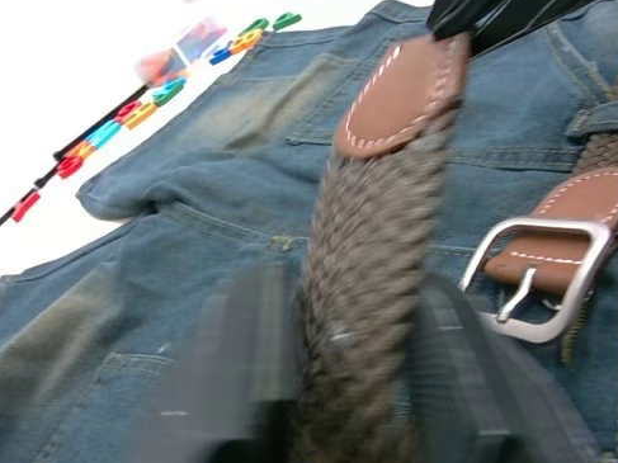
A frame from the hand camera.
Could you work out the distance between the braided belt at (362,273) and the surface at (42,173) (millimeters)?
645
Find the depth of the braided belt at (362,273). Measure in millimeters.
80
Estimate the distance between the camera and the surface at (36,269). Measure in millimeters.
420
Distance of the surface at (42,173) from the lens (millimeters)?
623
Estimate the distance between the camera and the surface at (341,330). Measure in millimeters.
77
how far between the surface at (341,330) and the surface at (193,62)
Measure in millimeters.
637
